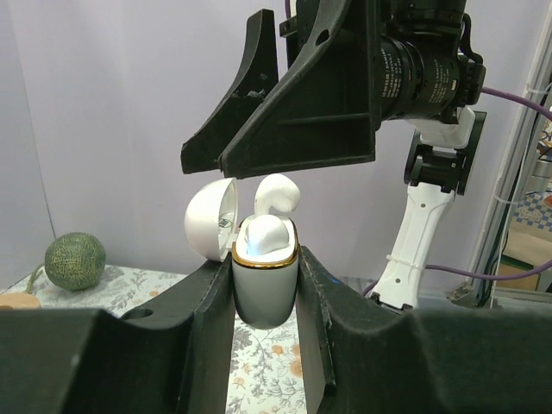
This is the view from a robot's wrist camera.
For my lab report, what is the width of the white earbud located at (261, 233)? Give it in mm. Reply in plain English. Measured across, the white earbud located at (261, 233) comes to 14 mm.
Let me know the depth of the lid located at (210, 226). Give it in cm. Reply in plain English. The distance from the camera to the lid located at (210, 226) is 11.1 cm.
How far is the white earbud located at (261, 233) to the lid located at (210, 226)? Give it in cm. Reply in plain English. Measured point to point, the white earbud located at (261, 233) and the lid located at (210, 226) are 1.7 cm apart.
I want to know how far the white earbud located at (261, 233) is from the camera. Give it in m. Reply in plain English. From the lens, the white earbud located at (261, 233) is about 0.110 m away.
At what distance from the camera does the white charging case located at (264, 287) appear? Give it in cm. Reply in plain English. The camera sees the white charging case located at (264, 287) at a depth of 10.8 cm.
